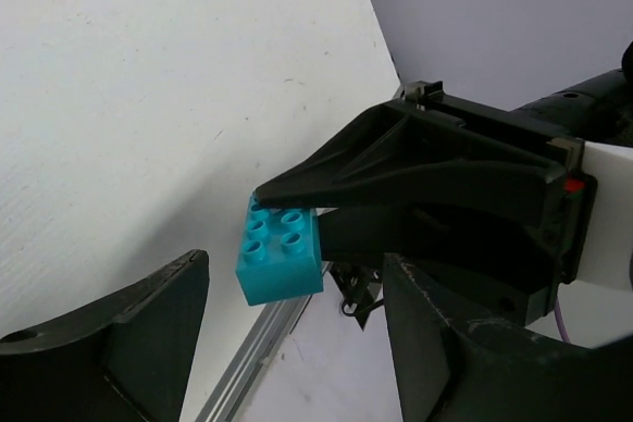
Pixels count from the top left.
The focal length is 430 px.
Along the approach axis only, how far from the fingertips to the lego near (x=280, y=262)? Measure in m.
approx. 0.009m

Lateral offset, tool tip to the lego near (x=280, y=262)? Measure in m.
left by 0.006m

